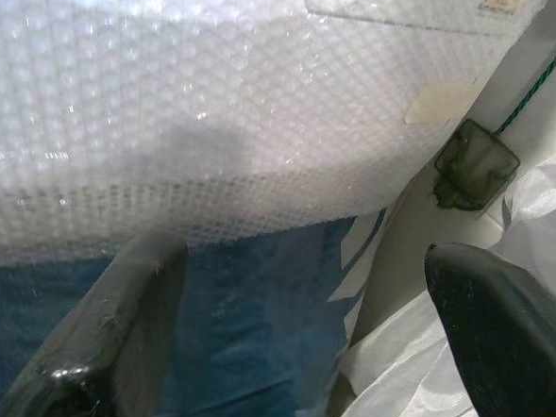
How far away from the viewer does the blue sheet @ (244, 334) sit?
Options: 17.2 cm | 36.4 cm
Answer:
36.4 cm
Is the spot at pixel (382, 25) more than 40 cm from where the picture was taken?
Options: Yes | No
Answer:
No
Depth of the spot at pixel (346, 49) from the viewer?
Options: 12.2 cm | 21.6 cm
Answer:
21.6 cm
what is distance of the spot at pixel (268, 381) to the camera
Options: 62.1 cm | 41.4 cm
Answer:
41.4 cm
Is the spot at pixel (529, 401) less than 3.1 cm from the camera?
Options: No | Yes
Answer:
No
